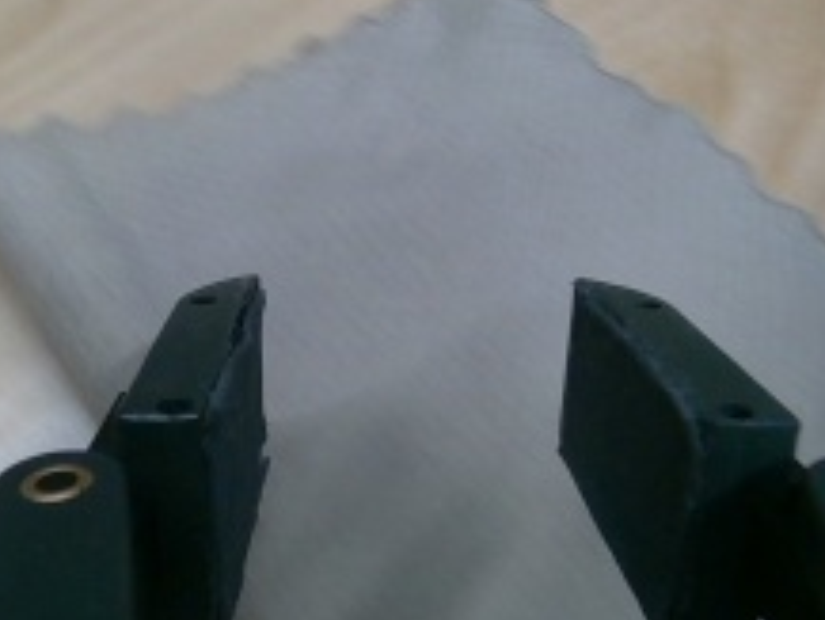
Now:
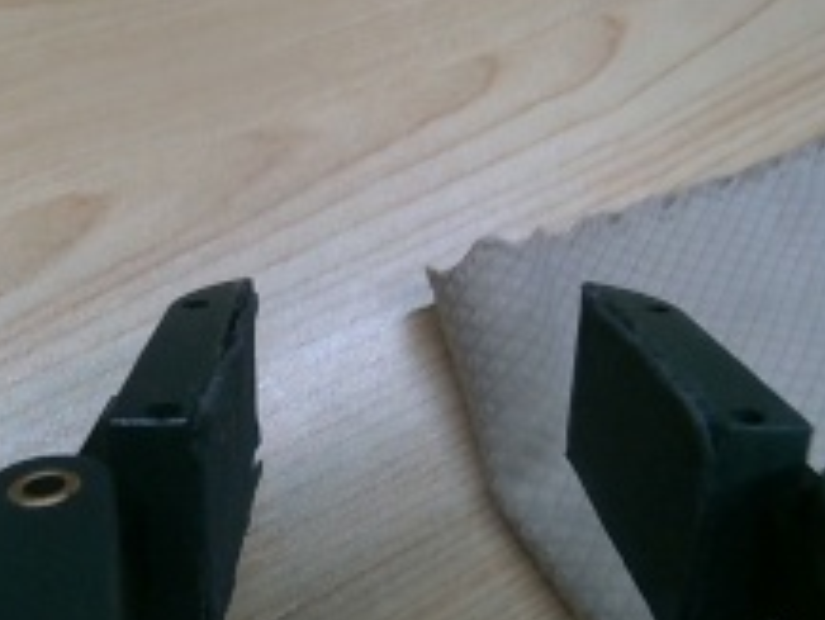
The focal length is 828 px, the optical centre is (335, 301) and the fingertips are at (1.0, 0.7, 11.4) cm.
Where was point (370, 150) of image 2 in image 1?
out of view
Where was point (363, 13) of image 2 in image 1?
out of view
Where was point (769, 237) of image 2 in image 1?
[335, 104]
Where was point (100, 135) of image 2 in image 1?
out of view
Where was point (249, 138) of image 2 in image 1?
out of view
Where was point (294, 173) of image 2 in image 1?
out of view
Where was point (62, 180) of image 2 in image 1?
out of view
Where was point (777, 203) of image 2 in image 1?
[342, 71]
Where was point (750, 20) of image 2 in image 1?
out of view
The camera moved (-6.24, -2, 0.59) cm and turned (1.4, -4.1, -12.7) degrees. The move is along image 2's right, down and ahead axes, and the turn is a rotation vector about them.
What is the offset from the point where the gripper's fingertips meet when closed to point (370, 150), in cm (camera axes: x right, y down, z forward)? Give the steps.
In image 1: out of view, so can't triangulate
Estimated depth ≈ 15.3 cm
Right of the camera = (x - centre x) · depth / focal length = (370 - 335) · 15.3 / 828 = 0.6 cm
Down from the camera = (y - centre y) · depth / focal length = (150 - 301) · 15.3 / 828 = -2.8 cm
Offset = (right, down, depth) - fingertips = (0.6, -2.8, 15.3) - (1.0, 0.7, 11.4) = (-0.4, -3.5, 3.9) cm
Would the fingertips close on that exact spot? no
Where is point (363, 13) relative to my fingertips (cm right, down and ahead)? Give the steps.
In image 1: out of view, so can't triangulate
Estimated depth ≈ 17.1 cm
Right of the camera = (x - centre x) · depth / focal length = (363 - 335) · 17.1 / 828 = 0.6 cm
Down from the camera = (y - centre y) · depth / focal length = (13 - 301) · 17.1 / 828 = -5.9 cm
Offset = (right, down, depth) - fingertips = (0.6, -5.9, 17.1) - (1.0, 0.7, 11.4) = (-0.4, -6.6, 5.7) cm
Would the fingertips close on that exact spot? no
